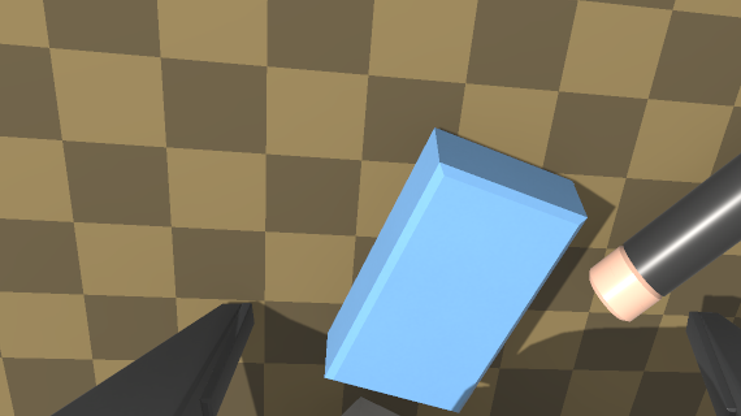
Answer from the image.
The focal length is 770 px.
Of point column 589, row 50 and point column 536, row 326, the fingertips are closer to point column 536, row 326.
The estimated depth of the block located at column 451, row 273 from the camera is 140 mm.
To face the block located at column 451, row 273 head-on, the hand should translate 3 mm left and 18 mm up.
